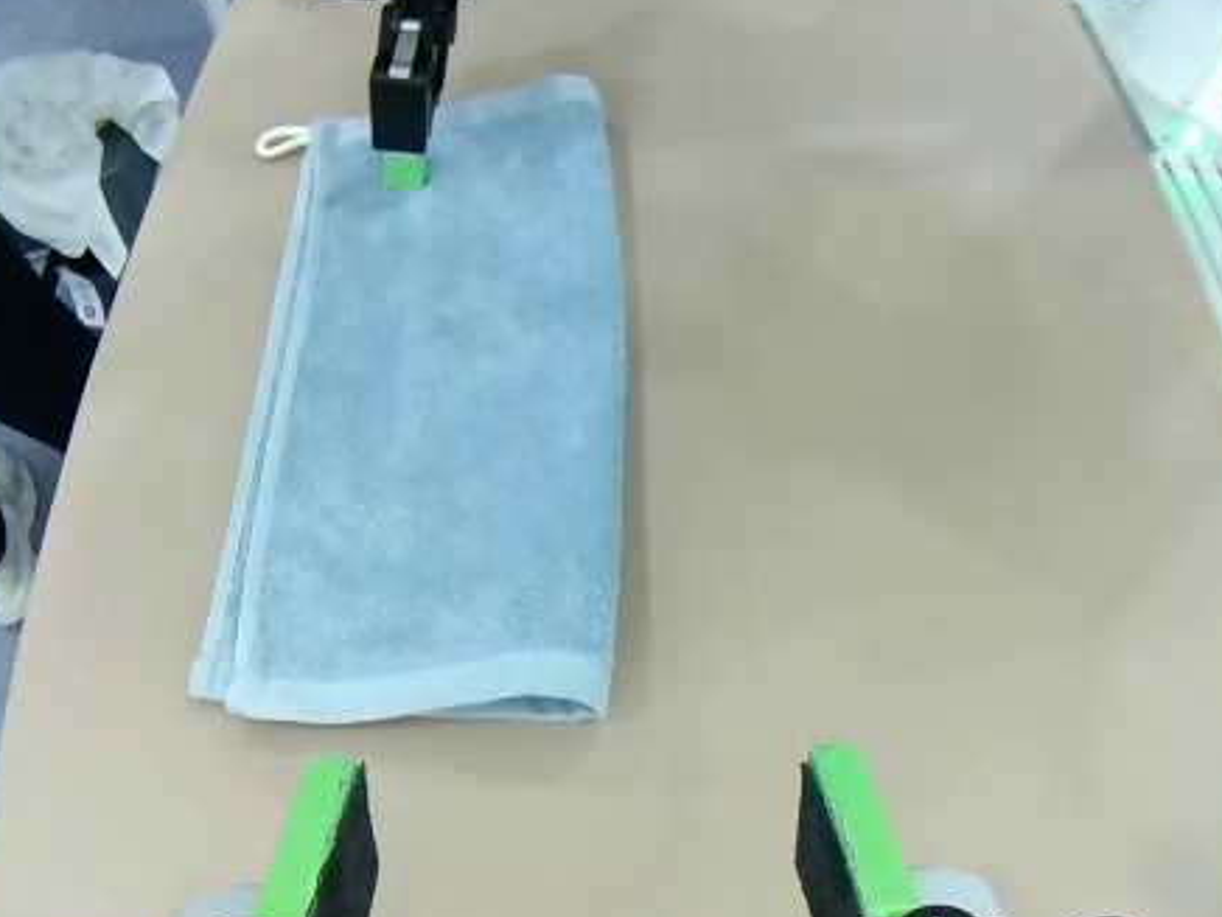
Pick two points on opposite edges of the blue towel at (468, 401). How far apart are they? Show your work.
Real size ~ 17.6 cm
Edges: (257, 396), (624, 405)
Size in the image = sqrt((624 - 257)**2 + (405 - 396)**2) = 367 px
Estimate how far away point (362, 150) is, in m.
0.541
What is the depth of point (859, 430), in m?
0.448
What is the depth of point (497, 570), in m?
0.422
